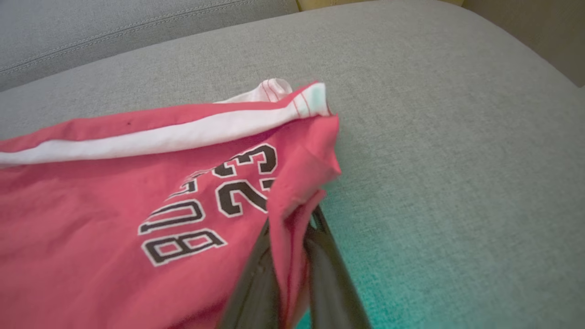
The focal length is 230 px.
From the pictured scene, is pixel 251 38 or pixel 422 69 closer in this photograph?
pixel 422 69

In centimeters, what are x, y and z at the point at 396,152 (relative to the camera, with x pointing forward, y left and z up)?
(13.8, -6.3, 1.9)

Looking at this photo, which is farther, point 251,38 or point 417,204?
point 251,38

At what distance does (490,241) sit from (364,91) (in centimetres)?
12.0

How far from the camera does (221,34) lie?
0.215 m

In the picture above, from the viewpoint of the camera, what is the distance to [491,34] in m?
0.201

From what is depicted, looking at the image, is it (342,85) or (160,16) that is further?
(160,16)

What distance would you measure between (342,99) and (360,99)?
0.043 feet

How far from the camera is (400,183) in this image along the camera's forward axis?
12.8cm

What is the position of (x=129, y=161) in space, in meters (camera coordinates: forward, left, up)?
(0.145, 0.107, 0.014)

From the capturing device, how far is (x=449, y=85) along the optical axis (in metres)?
0.166

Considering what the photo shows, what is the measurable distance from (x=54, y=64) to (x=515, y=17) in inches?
29.98

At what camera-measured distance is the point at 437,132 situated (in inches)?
5.69

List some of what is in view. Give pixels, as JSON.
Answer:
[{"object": "red basketball shorts", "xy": [92, 201]}]

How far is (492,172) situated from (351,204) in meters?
0.086

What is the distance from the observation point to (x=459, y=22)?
212 millimetres

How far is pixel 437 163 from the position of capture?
0.133 meters

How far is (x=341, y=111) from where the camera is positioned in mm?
157
